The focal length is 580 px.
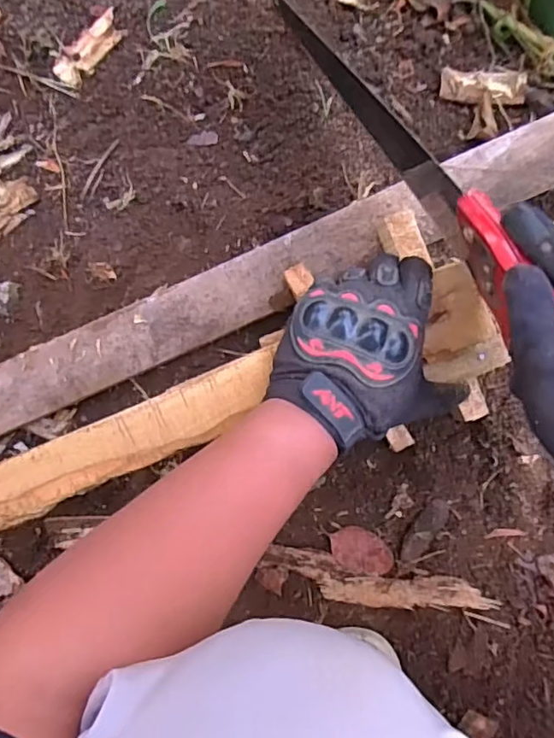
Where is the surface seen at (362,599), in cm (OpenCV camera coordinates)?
(7.9, 21.4, 53.4)

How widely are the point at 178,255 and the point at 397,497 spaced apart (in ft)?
1.022

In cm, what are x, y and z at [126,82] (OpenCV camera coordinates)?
(-16.0, -30.5, 62.5)

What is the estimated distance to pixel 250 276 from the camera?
21.39 inches

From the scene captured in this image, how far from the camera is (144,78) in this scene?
0.624m

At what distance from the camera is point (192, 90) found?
619 millimetres

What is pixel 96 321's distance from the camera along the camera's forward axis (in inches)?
21.76

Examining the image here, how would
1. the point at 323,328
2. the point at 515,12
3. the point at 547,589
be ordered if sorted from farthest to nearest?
the point at 515,12
the point at 547,589
the point at 323,328

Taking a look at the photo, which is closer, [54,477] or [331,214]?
[54,477]

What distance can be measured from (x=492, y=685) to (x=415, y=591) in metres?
0.111

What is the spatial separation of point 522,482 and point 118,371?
389 millimetres

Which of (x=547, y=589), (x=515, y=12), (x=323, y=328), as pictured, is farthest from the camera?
(x=515, y=12)

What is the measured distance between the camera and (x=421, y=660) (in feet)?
1.745

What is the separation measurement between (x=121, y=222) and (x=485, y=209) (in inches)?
14.15

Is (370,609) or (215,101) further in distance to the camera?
(215,101)

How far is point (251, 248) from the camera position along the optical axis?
564 mm

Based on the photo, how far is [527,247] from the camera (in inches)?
13.64

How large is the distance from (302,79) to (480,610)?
54.2 cm

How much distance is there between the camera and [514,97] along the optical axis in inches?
22.67

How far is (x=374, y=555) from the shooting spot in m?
0.531

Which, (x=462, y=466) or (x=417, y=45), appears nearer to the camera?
(x=462, y=466)

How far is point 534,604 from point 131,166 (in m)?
0.575

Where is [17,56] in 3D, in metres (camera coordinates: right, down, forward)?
(-0.277, -0.332, 0.623)
